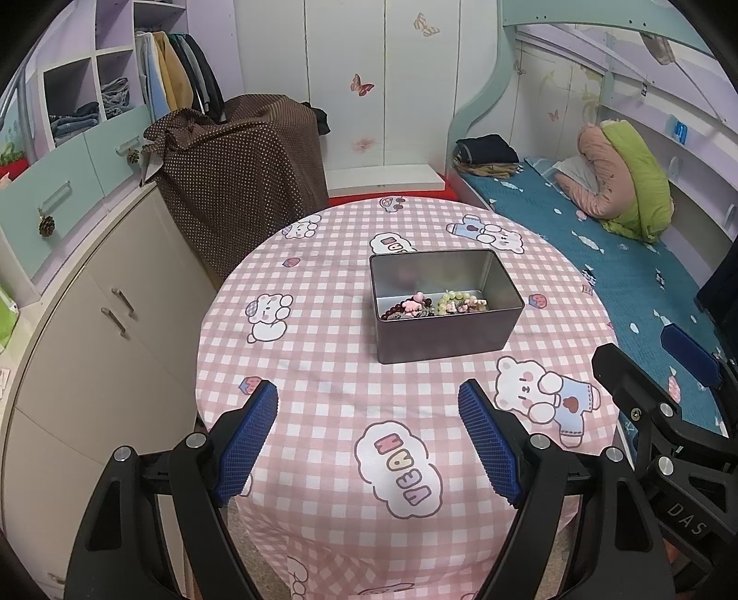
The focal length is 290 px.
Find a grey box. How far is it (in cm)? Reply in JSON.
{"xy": [475, 272], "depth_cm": 32.2}
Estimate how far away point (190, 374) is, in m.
0.863
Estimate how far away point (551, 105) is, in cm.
117.4
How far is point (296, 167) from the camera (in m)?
0.851
